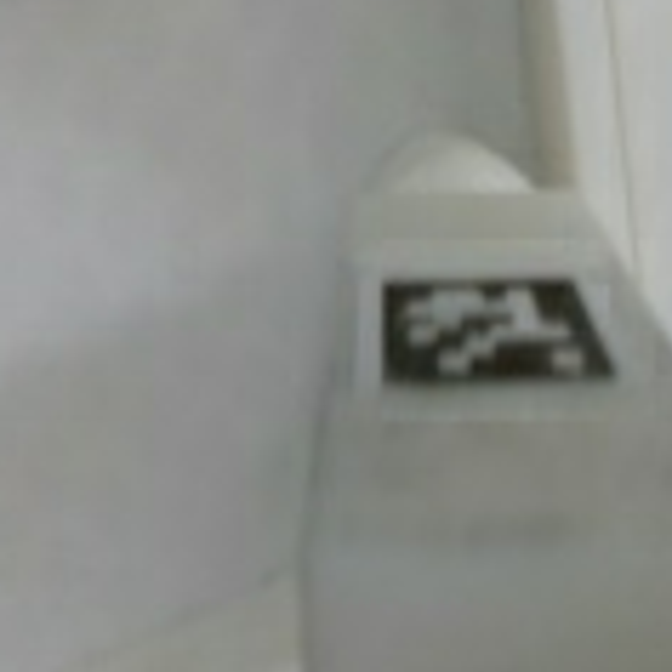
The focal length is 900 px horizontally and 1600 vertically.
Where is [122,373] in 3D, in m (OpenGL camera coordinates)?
(-0.035, -0.003, -0.153)

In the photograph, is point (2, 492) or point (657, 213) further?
point (2, 492)

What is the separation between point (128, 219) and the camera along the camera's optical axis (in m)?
0.151

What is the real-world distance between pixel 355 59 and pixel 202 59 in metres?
0.025

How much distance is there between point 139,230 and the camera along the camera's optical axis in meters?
0.151

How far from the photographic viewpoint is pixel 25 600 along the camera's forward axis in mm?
158

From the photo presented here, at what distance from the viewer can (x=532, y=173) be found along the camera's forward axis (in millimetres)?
148

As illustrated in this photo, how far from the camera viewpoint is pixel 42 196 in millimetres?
150

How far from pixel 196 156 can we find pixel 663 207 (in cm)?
7.4

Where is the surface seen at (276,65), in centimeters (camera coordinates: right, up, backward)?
(-1.0, 2.5, -14.7)

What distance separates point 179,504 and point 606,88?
0.264 feet

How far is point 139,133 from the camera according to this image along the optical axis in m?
0.149

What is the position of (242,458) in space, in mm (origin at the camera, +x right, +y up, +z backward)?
(-16, -12, -155)

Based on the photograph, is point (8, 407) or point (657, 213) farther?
point (8, 407)

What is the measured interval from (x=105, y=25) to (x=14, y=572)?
0.054 m

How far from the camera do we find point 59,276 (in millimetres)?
152

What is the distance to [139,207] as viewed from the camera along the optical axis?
0.493ft

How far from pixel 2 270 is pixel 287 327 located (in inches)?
1.78

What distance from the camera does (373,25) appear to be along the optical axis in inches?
5.76
